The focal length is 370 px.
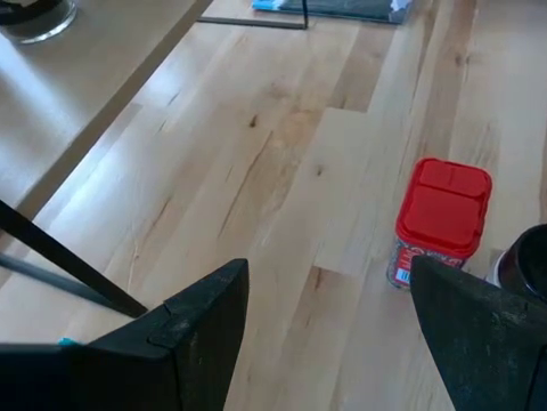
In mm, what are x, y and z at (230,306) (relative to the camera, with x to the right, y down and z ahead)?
(-10, 24, 88)

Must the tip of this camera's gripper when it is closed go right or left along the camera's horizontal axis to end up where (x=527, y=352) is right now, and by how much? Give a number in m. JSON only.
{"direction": "right", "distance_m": 0.025}

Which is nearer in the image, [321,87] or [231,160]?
[231,160]

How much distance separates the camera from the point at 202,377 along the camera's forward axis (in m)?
0.072

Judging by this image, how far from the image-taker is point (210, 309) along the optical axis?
0.075m

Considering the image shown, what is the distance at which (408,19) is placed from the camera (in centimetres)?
46.2

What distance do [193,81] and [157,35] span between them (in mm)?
211

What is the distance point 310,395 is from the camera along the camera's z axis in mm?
247

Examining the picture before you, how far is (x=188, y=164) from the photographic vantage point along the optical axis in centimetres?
38.7

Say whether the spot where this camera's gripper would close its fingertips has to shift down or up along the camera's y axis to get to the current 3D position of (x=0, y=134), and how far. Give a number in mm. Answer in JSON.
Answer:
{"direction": "up", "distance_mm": 63}

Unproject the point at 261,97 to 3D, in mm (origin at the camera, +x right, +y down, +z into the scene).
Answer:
(-13, -124, 427)

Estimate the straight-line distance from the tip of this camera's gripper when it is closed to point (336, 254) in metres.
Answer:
0.197

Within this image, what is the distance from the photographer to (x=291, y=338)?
271mm

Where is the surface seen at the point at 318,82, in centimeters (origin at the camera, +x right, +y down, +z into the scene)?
(5.2, -14.1, 42.4)

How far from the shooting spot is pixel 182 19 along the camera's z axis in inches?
10.71

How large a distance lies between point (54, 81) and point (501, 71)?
0.417 metres

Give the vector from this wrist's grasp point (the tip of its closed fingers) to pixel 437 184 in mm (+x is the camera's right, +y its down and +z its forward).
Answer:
(86, -33, 116)

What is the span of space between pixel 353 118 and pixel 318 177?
0.084 meters

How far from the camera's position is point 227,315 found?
3.38 inches

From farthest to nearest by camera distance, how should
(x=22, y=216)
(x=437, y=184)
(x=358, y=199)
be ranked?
1. (x=358, y=199)
2. (x=437, y=184)
3. (x=22, y=216)

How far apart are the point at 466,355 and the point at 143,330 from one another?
64 millimetres

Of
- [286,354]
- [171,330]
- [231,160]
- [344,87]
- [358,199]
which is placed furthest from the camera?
[344,87]

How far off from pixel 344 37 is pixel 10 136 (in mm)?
384

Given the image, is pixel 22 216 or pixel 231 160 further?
pixel 231 160

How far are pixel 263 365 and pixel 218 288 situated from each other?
203 mm

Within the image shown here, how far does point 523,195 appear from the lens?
299mm

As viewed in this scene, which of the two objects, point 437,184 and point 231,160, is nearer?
point 437,184
